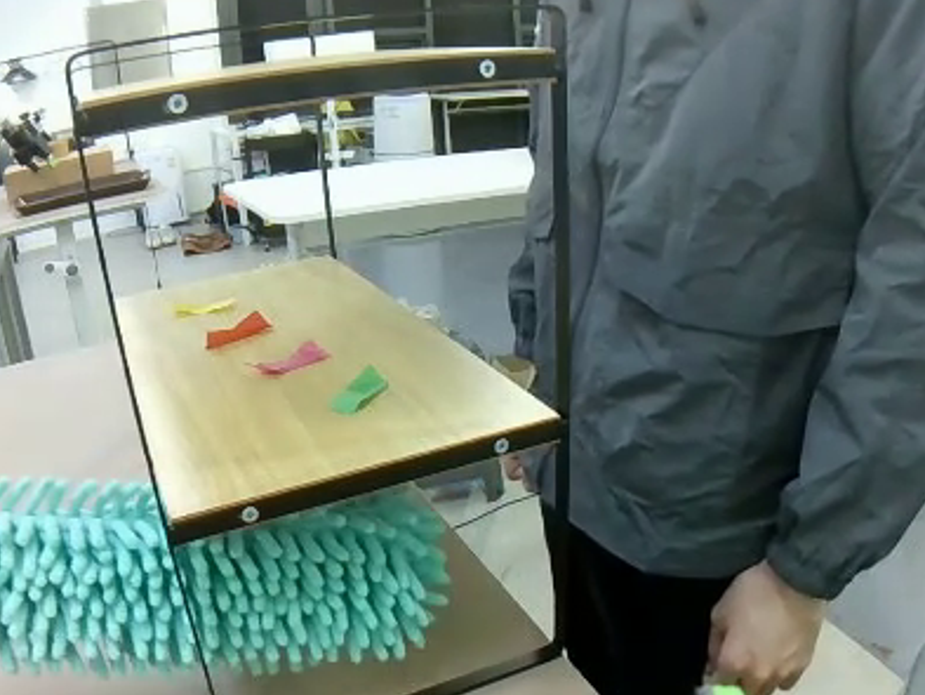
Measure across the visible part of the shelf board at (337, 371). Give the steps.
Real size ≈ 20.0 cm
Edges: (141, 423), (455, 341)
Apparent size = sqrt((455 - 141)^2 + (423 - 341)^2) = 325 px
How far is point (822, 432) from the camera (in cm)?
46.5
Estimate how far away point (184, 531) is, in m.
0.373
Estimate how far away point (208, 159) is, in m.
5.551
